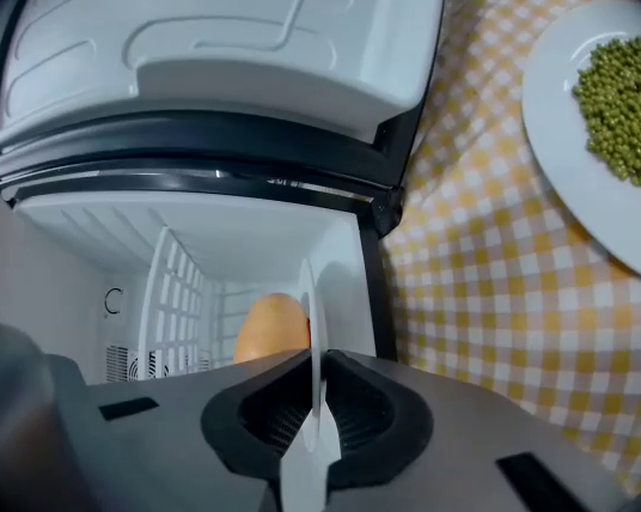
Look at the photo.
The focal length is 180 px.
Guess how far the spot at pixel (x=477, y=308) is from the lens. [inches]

It's about 3.8in away.

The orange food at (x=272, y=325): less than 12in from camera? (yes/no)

Yes.

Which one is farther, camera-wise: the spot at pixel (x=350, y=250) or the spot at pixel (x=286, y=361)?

The spot at pixel (x=350, y=250), it's more distant.

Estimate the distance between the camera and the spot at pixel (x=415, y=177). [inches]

6.0in or so.

